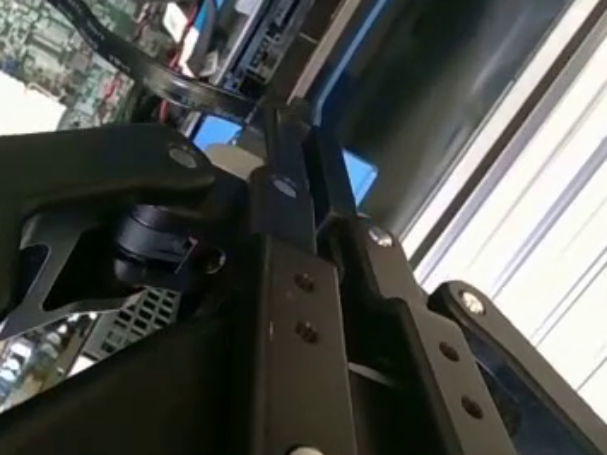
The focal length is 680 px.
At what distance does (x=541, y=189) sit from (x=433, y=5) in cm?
11.9

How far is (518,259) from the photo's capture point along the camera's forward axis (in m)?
0.381

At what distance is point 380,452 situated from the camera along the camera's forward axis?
0.276 ft

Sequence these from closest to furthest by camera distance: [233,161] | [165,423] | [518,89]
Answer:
[165,423] < [233,161] < [518,89]

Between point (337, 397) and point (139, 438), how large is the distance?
0.074 feet

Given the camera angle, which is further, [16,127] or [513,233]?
[513,233]

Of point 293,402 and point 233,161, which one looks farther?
point 233,161

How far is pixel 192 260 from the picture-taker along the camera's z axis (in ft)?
0.365

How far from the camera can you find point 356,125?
1.065ft

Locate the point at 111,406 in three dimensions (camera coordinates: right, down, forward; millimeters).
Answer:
(-20, 19, 72)

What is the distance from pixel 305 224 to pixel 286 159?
0.024m

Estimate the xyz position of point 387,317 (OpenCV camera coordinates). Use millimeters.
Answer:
(13, 13, 104)

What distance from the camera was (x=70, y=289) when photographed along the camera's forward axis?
101 millimetres

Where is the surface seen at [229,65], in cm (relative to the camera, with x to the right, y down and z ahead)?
(-2.1, -4.6, 19.0)

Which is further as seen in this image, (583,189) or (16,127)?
(583,189)

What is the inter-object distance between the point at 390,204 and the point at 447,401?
0.144 meters

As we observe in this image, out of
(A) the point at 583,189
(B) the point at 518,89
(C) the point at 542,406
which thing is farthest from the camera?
(A) the point at 583,189

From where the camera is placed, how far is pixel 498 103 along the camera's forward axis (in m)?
0.178

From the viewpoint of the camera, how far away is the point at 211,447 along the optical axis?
0.074m

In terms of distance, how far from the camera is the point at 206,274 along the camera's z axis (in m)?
0.113

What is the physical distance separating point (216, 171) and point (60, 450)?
6.4cm

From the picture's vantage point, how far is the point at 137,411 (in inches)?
2.88
